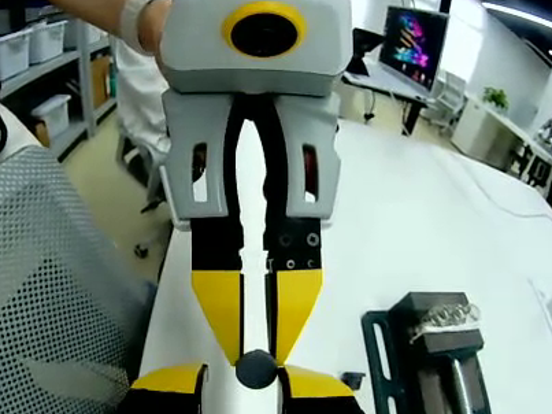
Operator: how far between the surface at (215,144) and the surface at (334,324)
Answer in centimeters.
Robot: 19.1 centimeters
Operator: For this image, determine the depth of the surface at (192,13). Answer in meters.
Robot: 0.077 meters
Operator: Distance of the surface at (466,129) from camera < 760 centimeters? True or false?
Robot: true
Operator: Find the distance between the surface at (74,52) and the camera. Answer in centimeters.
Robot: 126.7 centimeters
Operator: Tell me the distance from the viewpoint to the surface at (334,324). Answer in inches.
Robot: 9.4 inches
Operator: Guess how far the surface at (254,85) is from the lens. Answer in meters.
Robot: 0.117 meters
